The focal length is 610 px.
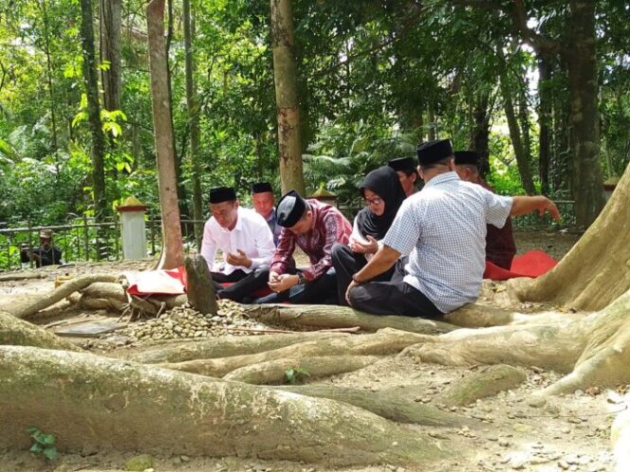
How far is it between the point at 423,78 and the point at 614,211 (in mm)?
7223

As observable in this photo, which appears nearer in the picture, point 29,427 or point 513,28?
point 29,427

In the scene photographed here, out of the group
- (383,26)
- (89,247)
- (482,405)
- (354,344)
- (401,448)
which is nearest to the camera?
(401,448)

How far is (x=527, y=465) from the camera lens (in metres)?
2.25

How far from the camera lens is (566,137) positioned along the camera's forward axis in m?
15.9

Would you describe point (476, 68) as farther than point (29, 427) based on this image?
Yes

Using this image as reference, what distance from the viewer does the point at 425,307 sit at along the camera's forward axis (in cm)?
473

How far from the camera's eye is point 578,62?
378 inches

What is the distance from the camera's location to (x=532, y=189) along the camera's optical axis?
53.7ft

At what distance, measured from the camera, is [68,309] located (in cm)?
656

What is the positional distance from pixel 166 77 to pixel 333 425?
5.15 meters

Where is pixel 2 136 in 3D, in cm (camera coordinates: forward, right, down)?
(2136, -1090, -349)

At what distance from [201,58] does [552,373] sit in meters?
16.7

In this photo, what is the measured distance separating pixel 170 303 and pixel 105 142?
25.1 ft

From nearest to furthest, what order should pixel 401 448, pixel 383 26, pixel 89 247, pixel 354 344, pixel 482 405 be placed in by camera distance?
pixel 401 448 → pixel 482 405 → pixel 354 344 → pixel 383 26 → pixel 89 247

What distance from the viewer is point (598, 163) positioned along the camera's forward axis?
1011 cm

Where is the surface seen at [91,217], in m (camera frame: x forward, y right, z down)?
(13.04, -4.76, -0.39)

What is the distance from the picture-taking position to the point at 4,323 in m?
3.03

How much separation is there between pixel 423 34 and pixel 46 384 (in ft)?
30.1

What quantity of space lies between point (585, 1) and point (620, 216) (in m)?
6.47

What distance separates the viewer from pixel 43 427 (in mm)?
2303

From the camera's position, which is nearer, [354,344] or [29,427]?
[29,427]

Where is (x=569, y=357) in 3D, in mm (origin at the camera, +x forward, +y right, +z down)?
(3361, 1398, 669)
